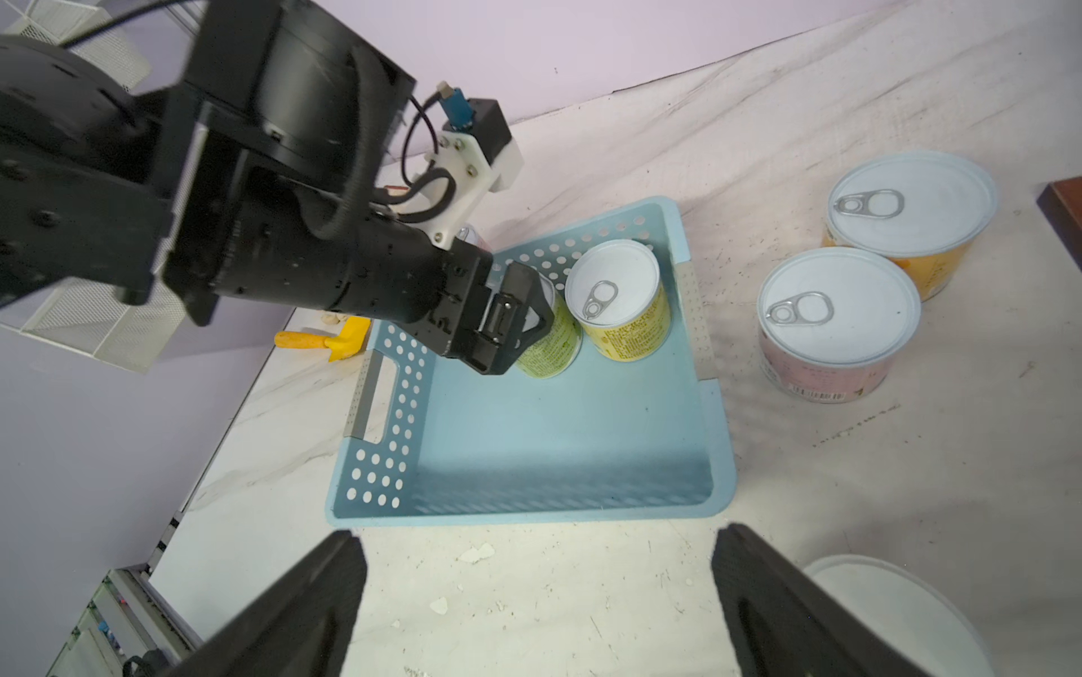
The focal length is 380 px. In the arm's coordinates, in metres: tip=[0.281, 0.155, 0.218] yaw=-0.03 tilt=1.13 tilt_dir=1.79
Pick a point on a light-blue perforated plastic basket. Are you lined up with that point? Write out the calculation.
Light-blue perforated plastic basket: at (527, 516)
Where the gripper would land if it went straight down: (680, 588)
Offset right in the picture ≈ -0.066 m
Offset up in the picture ≈ 0.030 m
Picture right, in the arm's axes = (cos(yaw), sin(yaw)) = (cos(-0.03), sin(-0.03)) = (1.000, -0.030)
Picture up, in the arm's axes = (-sin(yaw), cos(yaw)) = (0.030, 1.000)
Move = offset right × picture right + offset up × picture up = -0.066 × (1.000, -0.030) + 0.030 × (0.030, 1.000) = (-0.065, 0.032) m
New position = tip + move = (0.281, 0.155) + (-0.065, 0.032) = (0.216, 0.187) m
Distance to move = √((-0.065)² + 0.032²) = 0.072 m
Lined up (within 0.02 m)? 0.072 ≥ 0.02, so no
